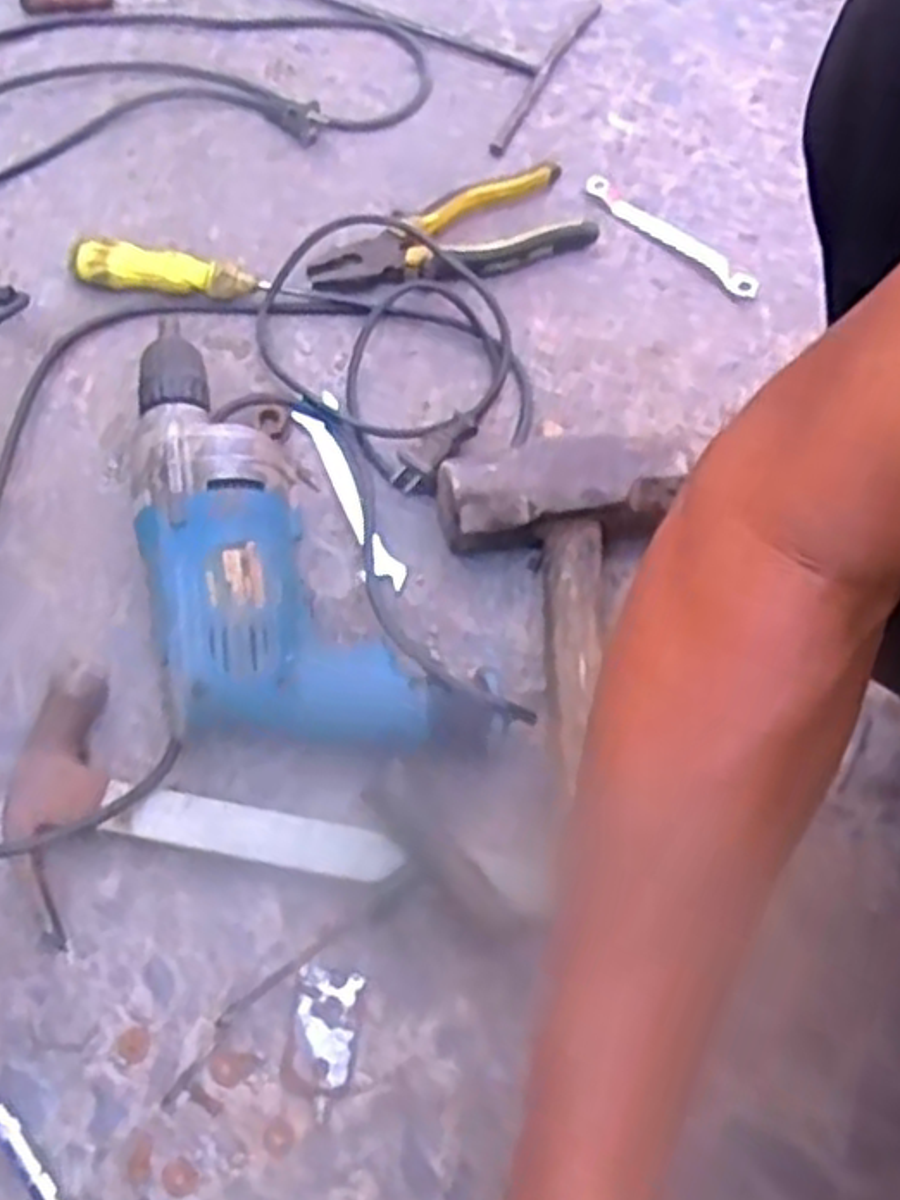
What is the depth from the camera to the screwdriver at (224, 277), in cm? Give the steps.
Edge pixels: (68, 256), (341, 303)
Physical size parallel to the image plane ≈ 17.7 cm
Size in pixels = sqrt((341 - 68)^2 + (303 - 256)^2) = 277 px
Focal length ≈ 1090 px
Depth = focal length * physical size / size in pixels = 1090 * 17.7 / 277 = 69.6 cm
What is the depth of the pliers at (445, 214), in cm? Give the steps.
Edge pixels: (307, 277), (597, 229)
Physical size parallel to the image plane ≈ 19.6 cm
Size in pixels = sqrt((597 - 307)^2 + (277 - 229)^2) = 294 px
Depth = focal length * physical size / size in pixels = 1090 * 19.6 / 294 = 72.7 cm
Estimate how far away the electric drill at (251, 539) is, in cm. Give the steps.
Edge pixels: (149, 344), (418, 747)
Physical size parallel to the image plane ≈ 26.8 cm
Size in pixels = sqrt((418 - 149)^2 + (747 - 344)^2) = 485 px
Depth = focal length * physical size / size in pixels = 1090 * 26.8 / 485 = 60.2 cm
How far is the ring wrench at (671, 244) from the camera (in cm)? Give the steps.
Edge pixels: (586, 182), (757, 296)
Physical size parallel to the image plane ≈ 14.0 cm
Size in pixels = sqrt((757 - 586)^2 + (296 - 182)^2) = 206 px
Depth = focal length * physical size / size in pixels = 1090 * 14.0 / 206 = 74.1 cm
